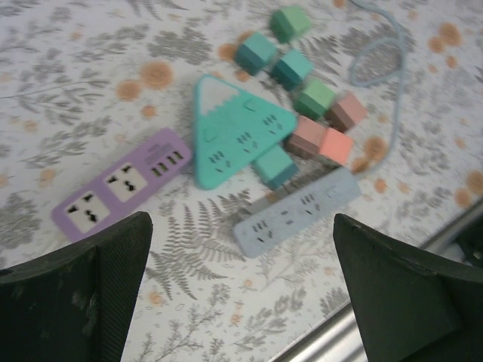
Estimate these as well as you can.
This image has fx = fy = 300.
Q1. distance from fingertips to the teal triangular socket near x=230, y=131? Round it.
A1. ~22 centimetres

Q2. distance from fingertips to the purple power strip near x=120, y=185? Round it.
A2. ~22 centimetres

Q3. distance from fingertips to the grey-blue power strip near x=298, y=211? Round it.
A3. ~22 centimetres

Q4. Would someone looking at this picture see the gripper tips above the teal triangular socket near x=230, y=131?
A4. no

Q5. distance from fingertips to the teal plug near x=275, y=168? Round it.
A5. ~23 centimetres

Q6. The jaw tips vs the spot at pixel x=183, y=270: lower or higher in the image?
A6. higher

